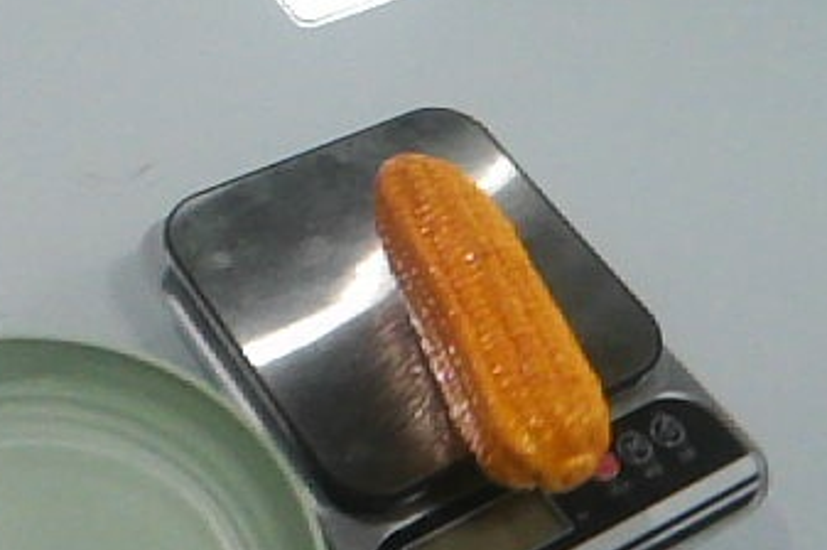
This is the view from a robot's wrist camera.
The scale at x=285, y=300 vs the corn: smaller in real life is the corn.
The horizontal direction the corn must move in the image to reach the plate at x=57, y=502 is left.
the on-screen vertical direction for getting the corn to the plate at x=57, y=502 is down
